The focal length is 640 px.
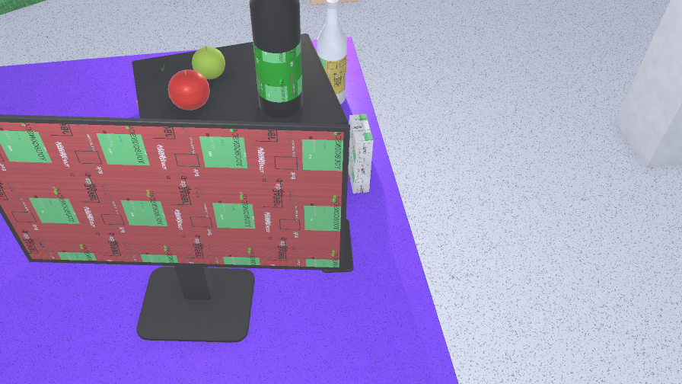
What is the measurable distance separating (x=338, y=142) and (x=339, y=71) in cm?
72.9

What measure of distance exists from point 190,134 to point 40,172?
0.880 ft

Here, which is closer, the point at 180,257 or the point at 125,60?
the point at 180,257

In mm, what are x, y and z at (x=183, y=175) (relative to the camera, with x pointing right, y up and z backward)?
(-250, 26, -1014)

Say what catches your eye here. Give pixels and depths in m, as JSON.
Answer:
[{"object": "box", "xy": [360, 153], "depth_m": 1.421}, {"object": "monitor", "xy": [178, 206], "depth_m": 1.072}, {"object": "bottle", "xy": [333, 49], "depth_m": 1.587}]

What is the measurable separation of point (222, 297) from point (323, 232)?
12.67 inches

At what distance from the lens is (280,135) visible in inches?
37.15

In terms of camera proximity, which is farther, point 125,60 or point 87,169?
point 125,60

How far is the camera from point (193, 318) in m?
1.28

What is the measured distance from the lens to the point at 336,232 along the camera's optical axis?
1.12 m

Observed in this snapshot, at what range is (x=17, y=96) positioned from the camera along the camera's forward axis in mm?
1724

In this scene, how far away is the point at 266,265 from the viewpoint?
119.6 cm

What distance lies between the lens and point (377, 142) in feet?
5.37

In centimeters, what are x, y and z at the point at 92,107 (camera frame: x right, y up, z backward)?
(-65.9, 22.3, -170.0)

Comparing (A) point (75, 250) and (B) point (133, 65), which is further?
(B) point (133, 65)

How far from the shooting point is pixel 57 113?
168.2cm

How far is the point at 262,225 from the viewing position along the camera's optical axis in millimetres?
1105

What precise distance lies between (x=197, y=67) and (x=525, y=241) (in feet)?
5.66
